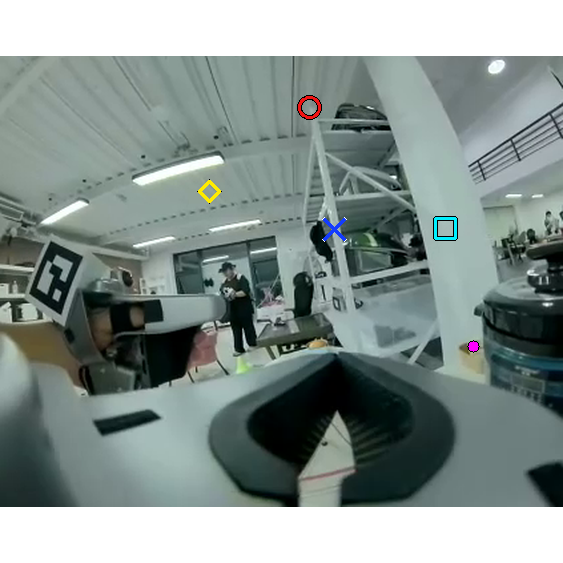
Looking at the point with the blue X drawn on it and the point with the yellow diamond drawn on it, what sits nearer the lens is the point with the blue X drawn on it.
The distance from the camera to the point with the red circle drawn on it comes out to 1.72 m.
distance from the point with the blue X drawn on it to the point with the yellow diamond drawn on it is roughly 3.38 m
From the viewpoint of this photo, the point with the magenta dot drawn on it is 0.36 m away.
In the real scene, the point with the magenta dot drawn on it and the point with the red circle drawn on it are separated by 2.51 m, point to point.
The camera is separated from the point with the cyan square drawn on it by 0.65 m.
